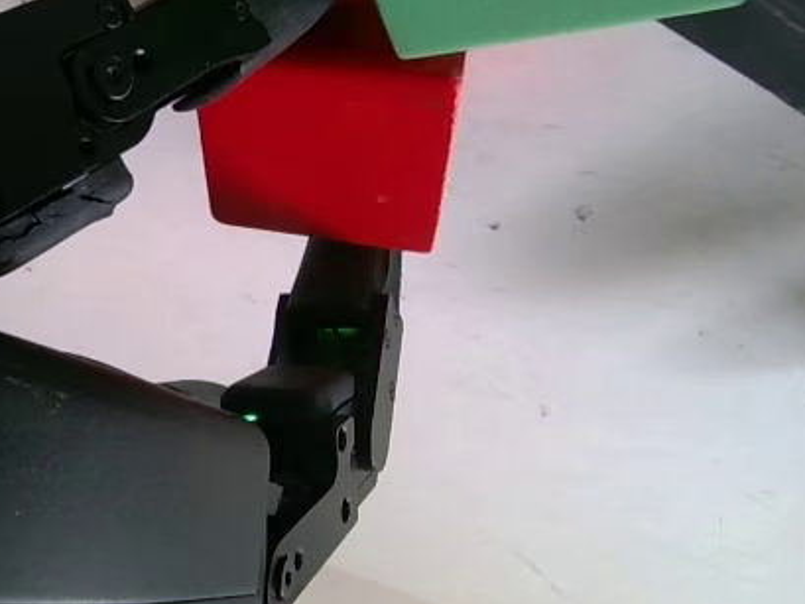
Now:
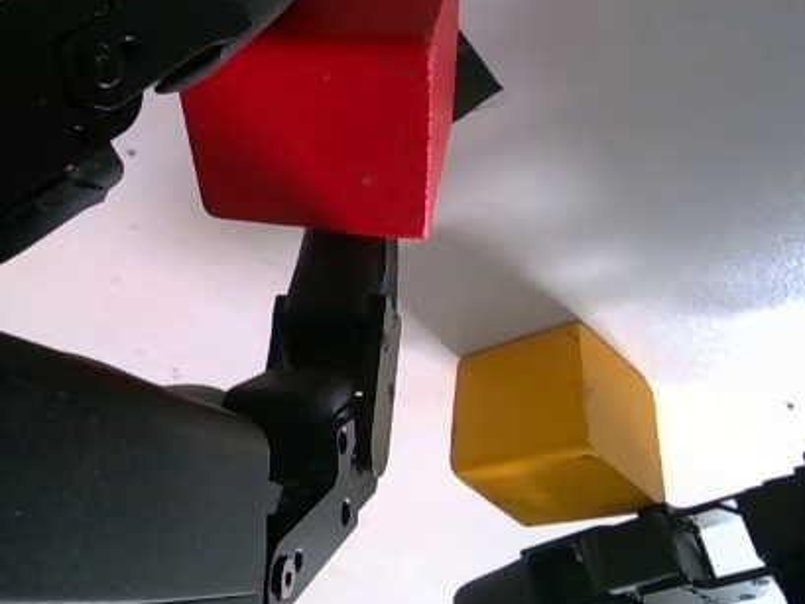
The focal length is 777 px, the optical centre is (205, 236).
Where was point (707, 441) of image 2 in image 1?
out of view
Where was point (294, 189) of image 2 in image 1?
moved
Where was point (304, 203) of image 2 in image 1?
moved
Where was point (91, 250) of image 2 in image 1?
[447, 321]
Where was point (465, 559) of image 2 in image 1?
out of view
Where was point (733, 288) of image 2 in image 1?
out of view
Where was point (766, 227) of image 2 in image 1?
out of view
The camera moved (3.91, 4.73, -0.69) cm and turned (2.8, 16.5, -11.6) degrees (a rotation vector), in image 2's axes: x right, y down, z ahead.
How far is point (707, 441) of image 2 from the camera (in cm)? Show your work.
Same point in image 1: out of view, so can't triangulate
Depth ≈ 28.1 cm
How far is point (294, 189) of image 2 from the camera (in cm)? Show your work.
Same point in image 1: it moved, so can't triangulate
Depth ≈ 14.8 cm
